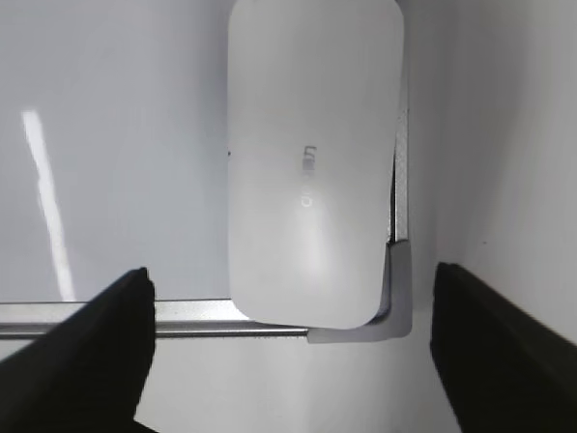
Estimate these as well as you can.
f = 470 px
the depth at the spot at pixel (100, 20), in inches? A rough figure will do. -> That's 8 in.
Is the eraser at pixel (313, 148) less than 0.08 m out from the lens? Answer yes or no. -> No.
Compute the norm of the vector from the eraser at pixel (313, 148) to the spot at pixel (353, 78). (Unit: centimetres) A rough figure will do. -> Around 3 cm, point to point.
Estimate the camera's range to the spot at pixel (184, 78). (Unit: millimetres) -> 204 mm or so.
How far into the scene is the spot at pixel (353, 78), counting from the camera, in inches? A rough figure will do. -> The spot at pixel (353, 78) sits about 7 in away.
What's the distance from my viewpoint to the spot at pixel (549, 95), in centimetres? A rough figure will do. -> 20 cm or so.
